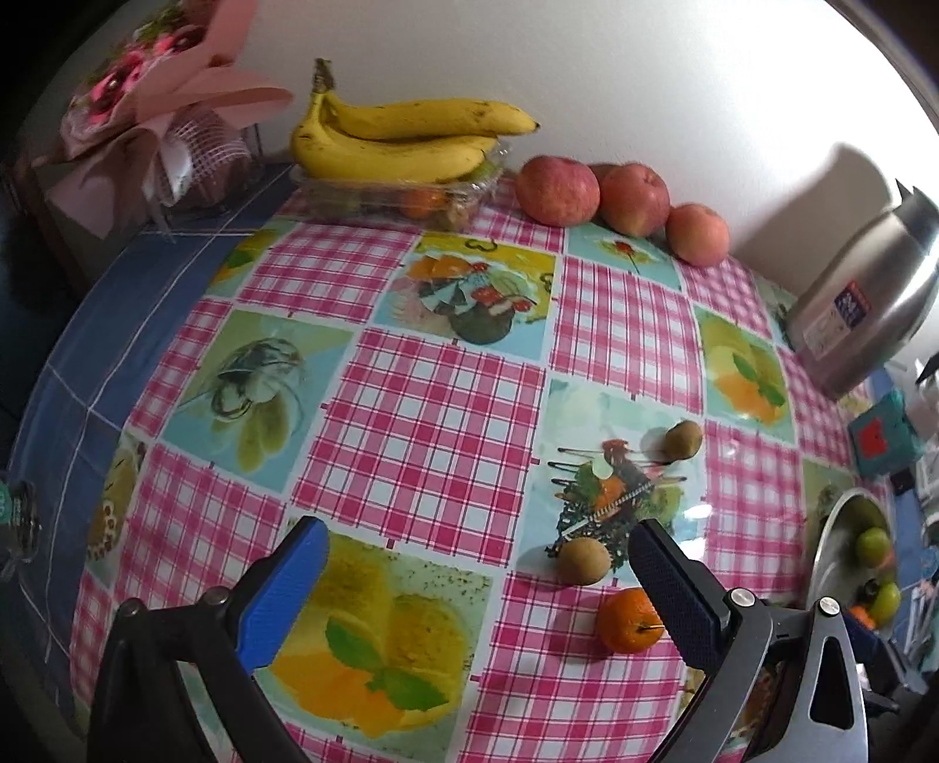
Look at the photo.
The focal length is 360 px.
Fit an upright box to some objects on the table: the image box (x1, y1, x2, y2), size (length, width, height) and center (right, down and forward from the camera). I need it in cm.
- brown round fruit: [557, 537, 611, 586]; [2.6, 2.5, 2.2]; [5.7, 9.3, 16.5] cm
- brown round fruit: [663, 420, 703, 461]; [2.3, 2.0, 2.2]; [13.7, 3.8, 20.3] cm

